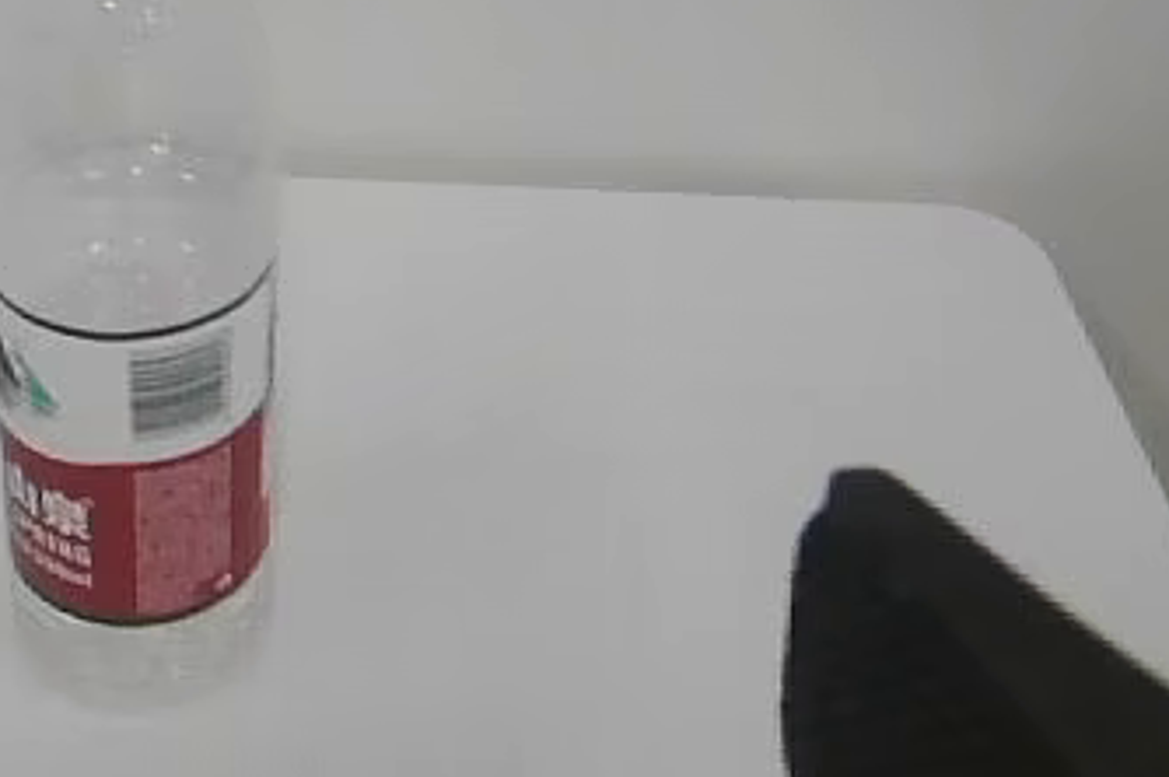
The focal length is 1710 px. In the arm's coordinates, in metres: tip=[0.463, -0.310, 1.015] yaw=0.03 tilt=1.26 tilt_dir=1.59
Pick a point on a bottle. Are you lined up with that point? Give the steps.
Bottle: at (131, 414)
Where the gripper would land if lowered vertically: below the image
Error right in the image ~ -0.028 m
Error up in the image ~ 0.154 m
Image right, in the arm's axes = (cos(yaw), sin(yaw)) = (cos(0.03), sin(0.03)) = (1.000, 0.030)
Image up, in the arm's axes = (-sin(yaw), cos(yaw)) = (-0.030, 1.000)
Move = error right * image right + error up * image up = -0.028 * (1.000, 0.030) + 0.154 * (-0.030, 1.000) = (-0.033, 0.153) m
Goal = tip + move = (0.463, -0.310) + (-0.033, 0.153) = (0.430, -0.157) m
Distance to move = sqrt((-0.033)**2 + 0.153**2) = 0.157 m
Lined up (within 0.02 m)? 0.157 >= 0.02, so no
